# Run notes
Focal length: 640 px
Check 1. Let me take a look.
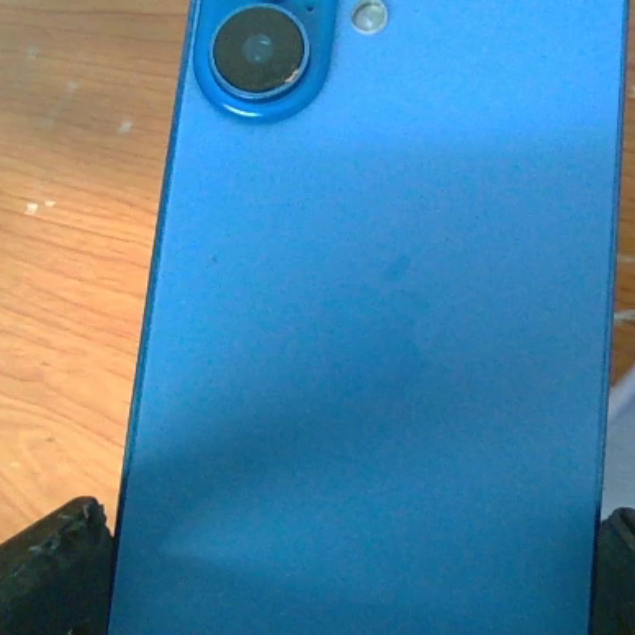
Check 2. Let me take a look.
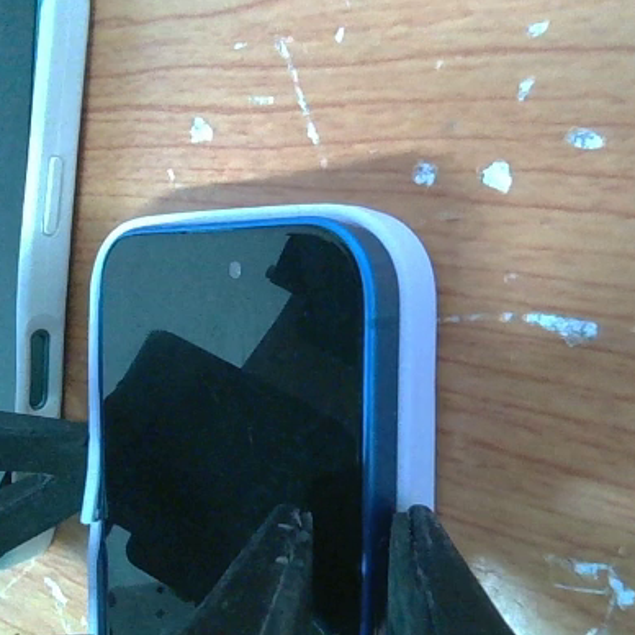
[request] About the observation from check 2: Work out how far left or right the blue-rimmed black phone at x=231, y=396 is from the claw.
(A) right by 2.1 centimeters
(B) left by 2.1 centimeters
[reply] (B)
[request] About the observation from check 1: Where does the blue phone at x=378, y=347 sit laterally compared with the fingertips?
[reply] right by 0.3 centimeters
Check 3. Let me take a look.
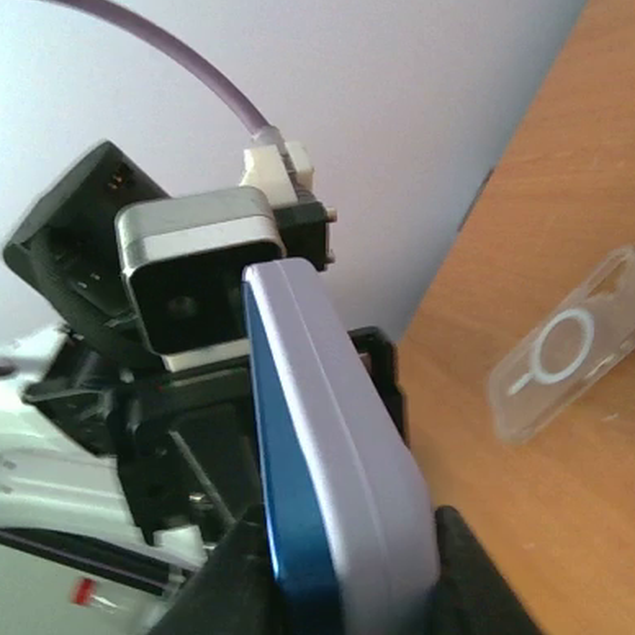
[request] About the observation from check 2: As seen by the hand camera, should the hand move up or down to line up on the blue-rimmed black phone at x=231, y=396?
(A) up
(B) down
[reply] (A)
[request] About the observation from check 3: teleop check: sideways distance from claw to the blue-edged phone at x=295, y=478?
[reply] left by 0.8 centimeters
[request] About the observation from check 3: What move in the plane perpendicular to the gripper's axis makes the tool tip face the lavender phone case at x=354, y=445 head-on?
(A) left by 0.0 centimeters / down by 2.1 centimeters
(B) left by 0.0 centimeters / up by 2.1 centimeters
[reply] (B)
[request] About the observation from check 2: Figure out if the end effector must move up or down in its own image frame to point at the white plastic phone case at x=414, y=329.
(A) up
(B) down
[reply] (A)
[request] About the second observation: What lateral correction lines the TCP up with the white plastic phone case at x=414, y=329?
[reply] right by 0.9 centimeters
